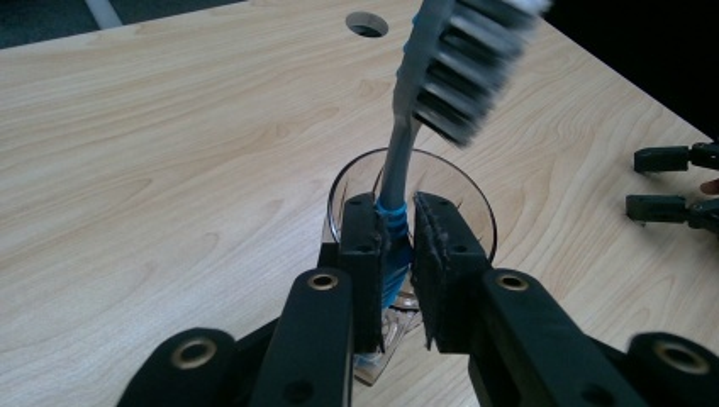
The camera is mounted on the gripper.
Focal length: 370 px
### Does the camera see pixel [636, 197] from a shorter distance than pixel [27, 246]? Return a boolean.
false

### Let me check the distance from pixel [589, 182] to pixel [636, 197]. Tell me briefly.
They're about 4.0 centimeters apart.

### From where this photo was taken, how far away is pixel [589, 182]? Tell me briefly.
34.2 centimeters from the camera.

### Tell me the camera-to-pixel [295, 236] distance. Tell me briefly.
That's 25.7 centimeters.

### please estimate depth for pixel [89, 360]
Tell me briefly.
Around 19.5 centimeters.

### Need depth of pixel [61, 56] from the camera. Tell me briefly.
I'd estimate 30.4 centimeters.

